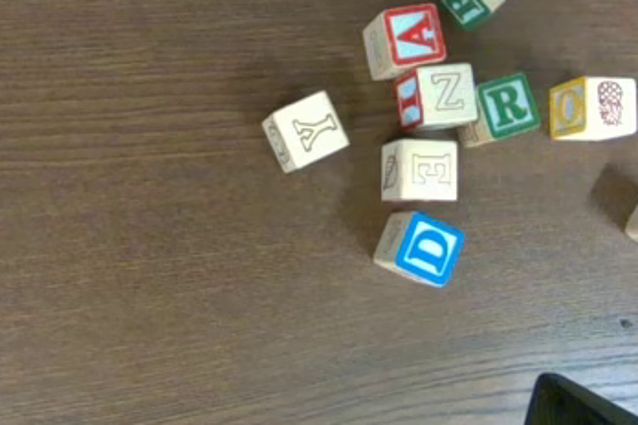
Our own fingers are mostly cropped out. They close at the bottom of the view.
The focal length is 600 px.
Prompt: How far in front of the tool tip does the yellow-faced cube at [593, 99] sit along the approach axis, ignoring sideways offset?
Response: 23.9 centimeters

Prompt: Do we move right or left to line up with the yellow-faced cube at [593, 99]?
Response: Right

